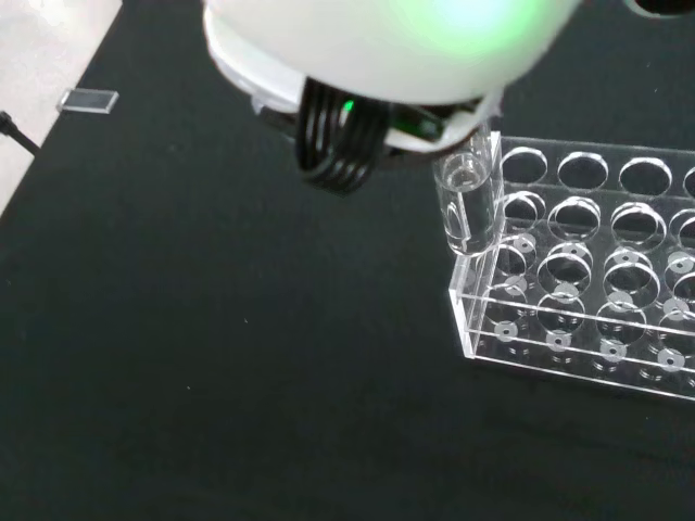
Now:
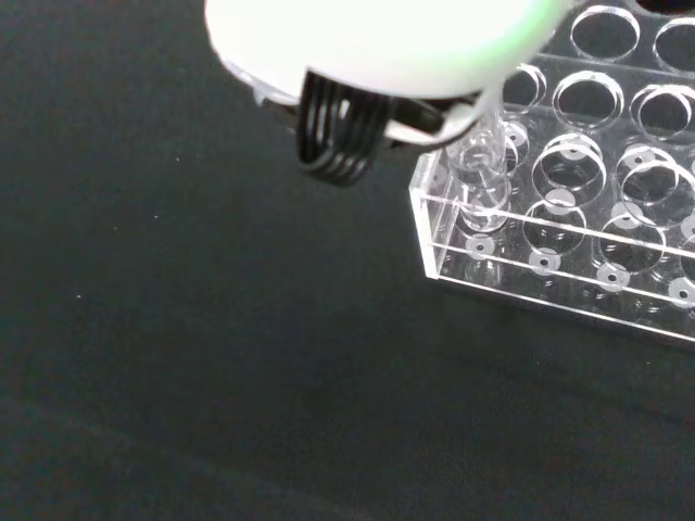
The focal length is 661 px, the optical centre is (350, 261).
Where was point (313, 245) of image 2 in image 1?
[372, 338]
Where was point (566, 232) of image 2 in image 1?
[570, 317]
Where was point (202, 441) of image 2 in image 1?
[295, 500]
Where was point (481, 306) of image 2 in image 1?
[511, 379]
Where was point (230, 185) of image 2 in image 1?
[303, 294]
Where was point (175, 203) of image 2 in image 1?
[260, 311]
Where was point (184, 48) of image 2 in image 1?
[259, 192]
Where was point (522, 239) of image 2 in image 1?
[538, 324]
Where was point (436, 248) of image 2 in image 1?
[471, 333]
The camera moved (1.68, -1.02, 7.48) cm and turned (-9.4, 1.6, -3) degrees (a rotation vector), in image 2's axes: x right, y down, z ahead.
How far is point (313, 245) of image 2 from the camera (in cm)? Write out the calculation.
In image 1: (372, 338)
Lens distortion: small
With the camera's turn undone = (372, 338) rotated by (9.4, -1.6, 3) degrees = (352, 230)
Shift in x = 352 - 313 = 39 px
Pixels from centre = 352 - 350 = 2 px
Depth = (focal length * move right - pixels from centre * move ahead) / shift = (661 * 1.68 - 2 * 7.48) / 39 = (1110.48 - 14.96) / 39 = 1095.52 / 39 = 28.1 cm
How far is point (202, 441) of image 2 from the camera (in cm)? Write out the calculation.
In image 1: (295, 500)
Lens distortion: small
With the camera's turn undone = (295, 500) rotated by (9.4, -1.6, 3) degrees = (270, 380)
Shift in x = 270 - 202 = 68 px
Pixels from centre = 270 - 350 = -80 px
Depth = (focal length * move right - pixels from centre * move ahead) / shift = (661 * 1.68 - (-80) * 7.48) / 68 = (1110.48 - (-598.4)) / 68 = 1708.88 / 68 = 25.1 cm
